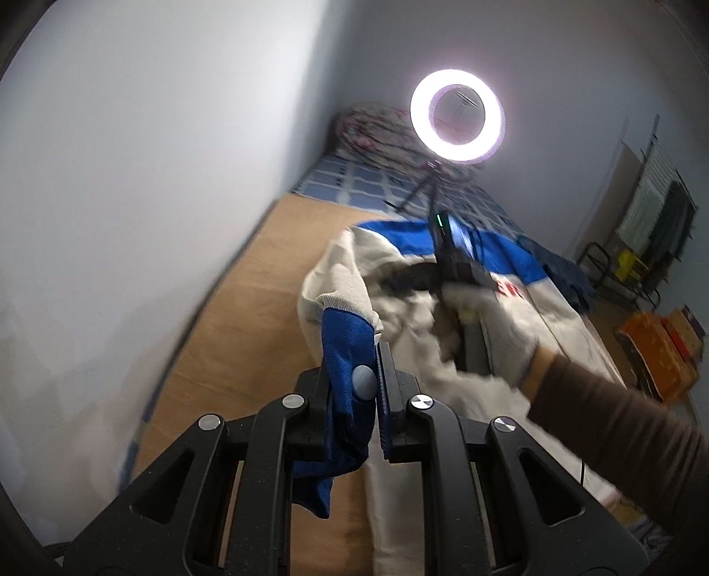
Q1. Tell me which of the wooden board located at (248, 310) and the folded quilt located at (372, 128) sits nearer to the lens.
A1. the wooden board

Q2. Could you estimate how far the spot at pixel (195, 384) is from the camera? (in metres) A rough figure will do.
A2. 0.24 metres

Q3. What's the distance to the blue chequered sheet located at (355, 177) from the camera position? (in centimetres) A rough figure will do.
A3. 95 centimetres

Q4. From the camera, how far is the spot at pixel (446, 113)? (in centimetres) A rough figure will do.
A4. 62 centimetres

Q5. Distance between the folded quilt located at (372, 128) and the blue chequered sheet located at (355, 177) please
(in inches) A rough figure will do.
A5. 12 inches

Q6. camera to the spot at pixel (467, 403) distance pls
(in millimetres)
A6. 262 millimetres

